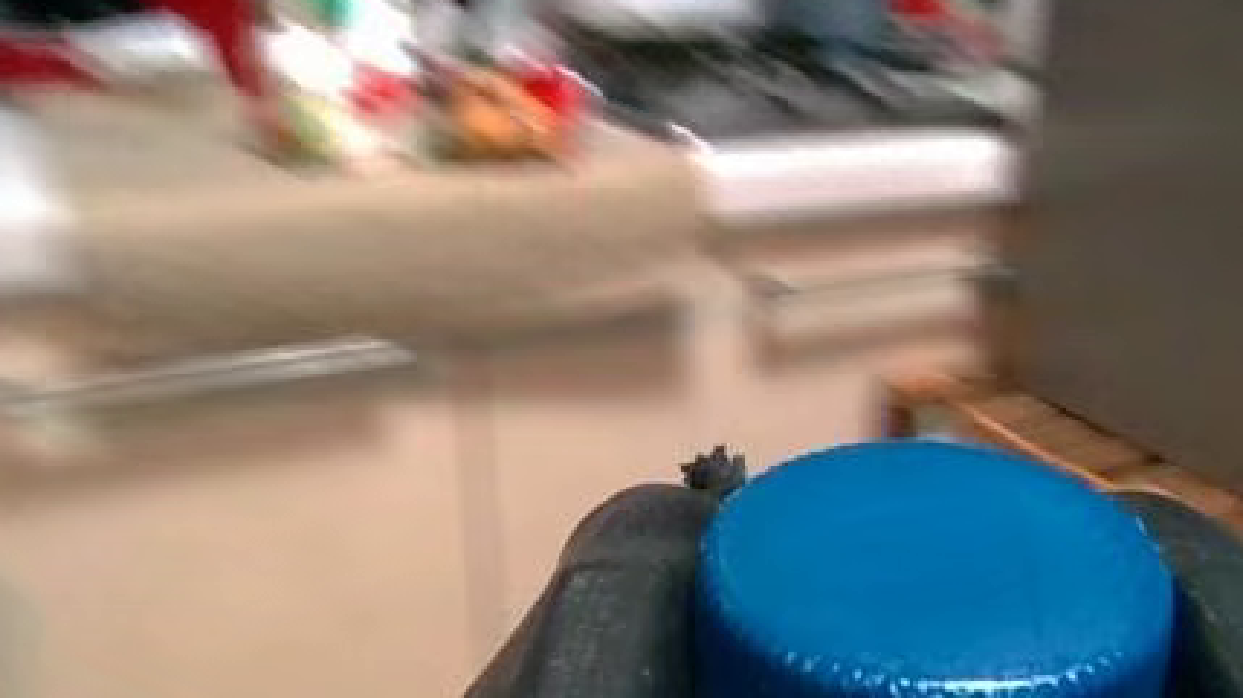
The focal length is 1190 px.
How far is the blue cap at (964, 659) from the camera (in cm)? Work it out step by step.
Actual span ≈ 2.7 cm
Opposite edges: (699, 626), (1159, 684)
Span in pixels = sqrt((1159 - 699)^2 + (684 - 626)^2) = 464 px
Depth = focal length * actual span / span in pixels = 1190 * 2.7 / 464 = 6.9 cm
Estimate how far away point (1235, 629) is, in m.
0.070
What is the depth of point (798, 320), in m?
0.750
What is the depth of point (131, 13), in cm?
85.7
